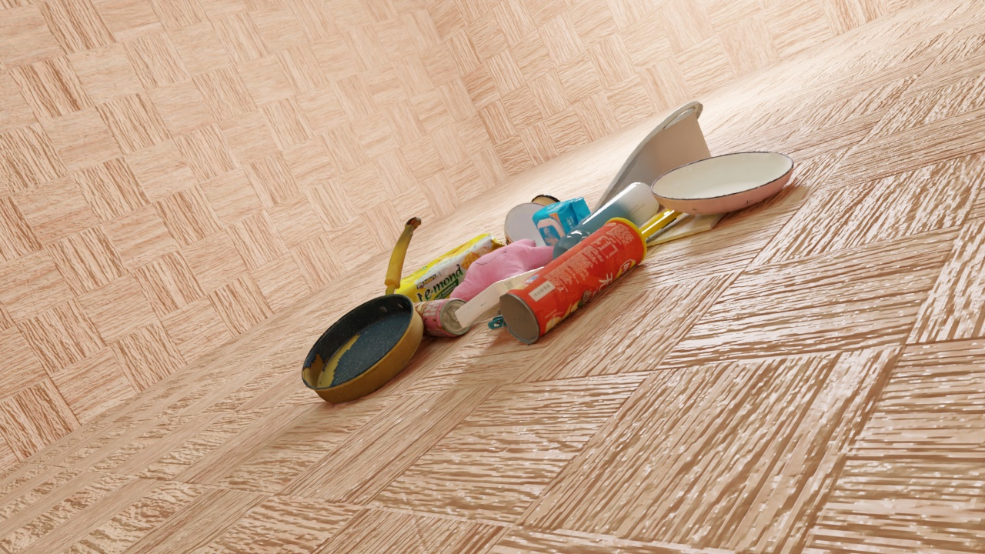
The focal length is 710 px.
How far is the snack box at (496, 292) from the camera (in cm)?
95.1
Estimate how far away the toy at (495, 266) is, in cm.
117.2
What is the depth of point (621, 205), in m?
1.015
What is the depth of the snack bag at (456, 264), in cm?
138.2
